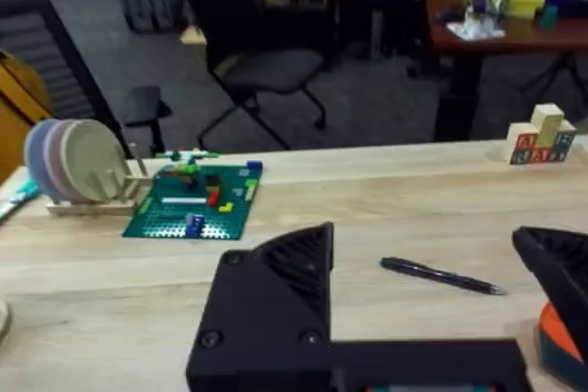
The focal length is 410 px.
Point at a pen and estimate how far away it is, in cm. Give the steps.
Location: (442, 276)
Opposite edges: (381, 260), (503, 291)
Apparent span = sqrt((503 - 381)**2 + (291 - 260)**2) = 126 px
True span ~ 14.1 cm
Distance from the camera = focal length * true span / apparent span = 410 * 14.1 / 126 = 45.9 cm
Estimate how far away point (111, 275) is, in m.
0.491
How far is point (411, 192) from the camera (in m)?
0.604
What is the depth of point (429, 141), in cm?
229.8
